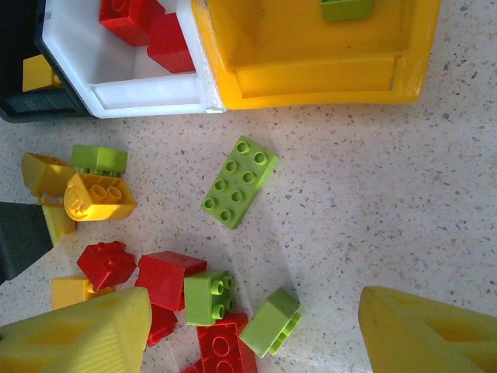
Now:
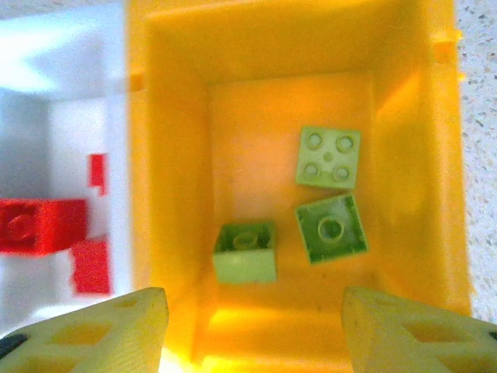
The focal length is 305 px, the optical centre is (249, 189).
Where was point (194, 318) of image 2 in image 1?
[235, 50]
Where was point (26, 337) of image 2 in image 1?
on the gripper
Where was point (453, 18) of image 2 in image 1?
out of view
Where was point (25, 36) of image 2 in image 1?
out of view
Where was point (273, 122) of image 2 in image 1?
out of view
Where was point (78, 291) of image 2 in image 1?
[151, 51]
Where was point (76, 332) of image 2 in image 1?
on the gripper
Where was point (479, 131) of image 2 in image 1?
out of view
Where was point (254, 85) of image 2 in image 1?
out of view
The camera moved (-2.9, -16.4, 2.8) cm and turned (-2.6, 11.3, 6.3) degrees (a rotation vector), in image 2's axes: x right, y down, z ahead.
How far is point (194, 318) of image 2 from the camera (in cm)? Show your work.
Same point in image 1: (235, 50)
Lens distortion: small
Corrected for the turn = (235, 50) rotated by (2.6, -11.3, -6.3) degrees = (155, 34)
Parallax in y = 34 - 318 = -284 px
Pixels from centre = 34 - 189 = -155 px
Depth = (focal length · move down - pixels from centre · move ahead) / parallax = (305 · (-16.4) - (-155) · 2.8) / (-284) = (-5002 - (-434)) / (-284) = -4568 / (-284) = 16.1 cm
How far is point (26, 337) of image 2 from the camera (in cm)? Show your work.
Same point in image 1: it moves with the camera, so can't triangulate
Estimated depth ≈ 6.2 cm
